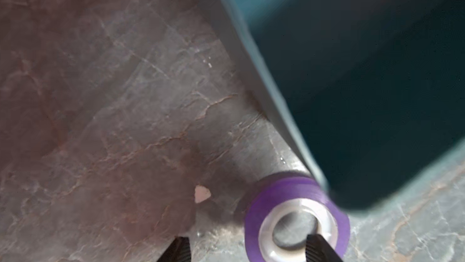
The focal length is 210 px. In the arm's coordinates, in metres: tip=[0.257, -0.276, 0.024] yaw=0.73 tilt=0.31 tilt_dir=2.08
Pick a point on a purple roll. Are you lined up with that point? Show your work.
Purple roll: pixel (257, 232)
Going straight down, the gripper lands at: (247, 233)
Error right in the image ≈ 0.005 m
Error up in the image ≈ 0.001 m
Image right, in the arm's axes = (cos(yaw), sin(yaw)) = (cos(0.73), sin(0.73)) = (0.745, 0.667)
Image up, in the arm's axes = (-sin(yaw), cos(yaw)) = (-0.667, 0.745)
Move = error right × image right + error up × image up = 0.005 × (0.745, 0.667) + 0.001 × (-0.667, 0.745) = (0.003, 0.004) m
New position = tip + move = (0.257, -0.276) + (0.003, 0.004) = (0.260, -0.272) m
Distance to move = √(0.003² + 0.004²) = 0.005 m
Lined up (within 0.02 m)? 0.005 < 0.02, so yes
